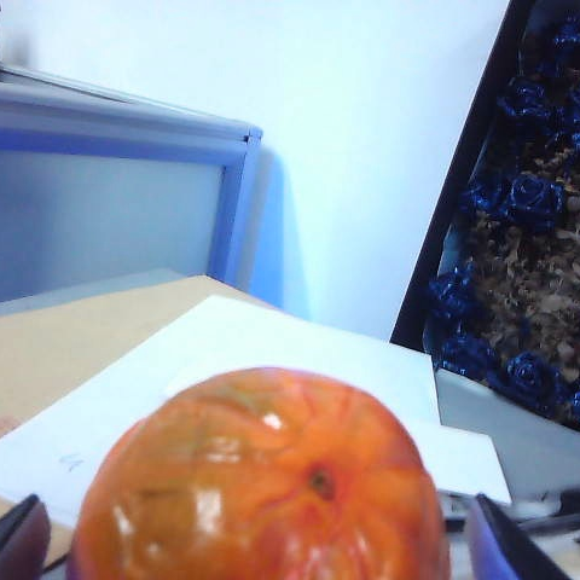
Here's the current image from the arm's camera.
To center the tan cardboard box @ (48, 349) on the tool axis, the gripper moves 4.5 inches left and 3.0 inches down.
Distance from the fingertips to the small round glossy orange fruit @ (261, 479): 0.2 inches.
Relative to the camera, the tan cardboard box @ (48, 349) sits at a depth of 10.1 inches.
